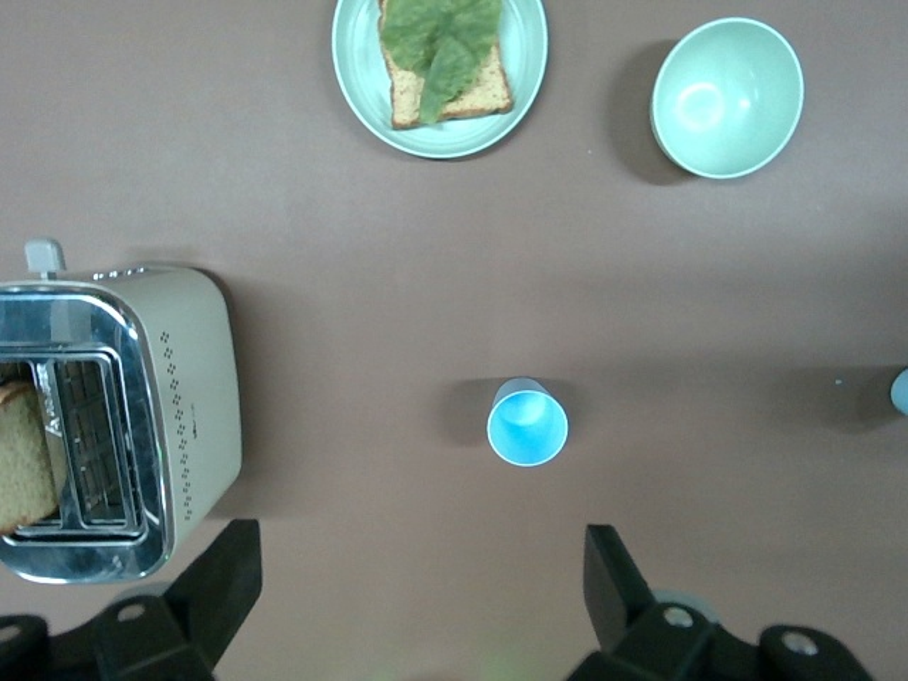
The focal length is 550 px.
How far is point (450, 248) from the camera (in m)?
0.569
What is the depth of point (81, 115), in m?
0.536
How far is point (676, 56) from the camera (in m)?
0.493
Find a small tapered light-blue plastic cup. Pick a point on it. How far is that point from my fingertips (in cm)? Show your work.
Where the fingertips would meet: pixel (423, 554), depth ≈ 16.4 cm
Small tapered light-blue plastic cup: pixel (528, 422), depth ≈ 58.5 cm
Forward = object depth − fingertip depth = 58.5 − 16.4 = 42.1 cm
Right of the fingertips ≈ 8.5 cm
Down from the fingertips ≈ 1.8 cm
Distance = √(forward² + right² + down²) = √(42.1² + 8.5² + 1.8²) = 43.0 cm
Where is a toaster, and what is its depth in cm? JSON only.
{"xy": [124, 351], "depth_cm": 41.0}
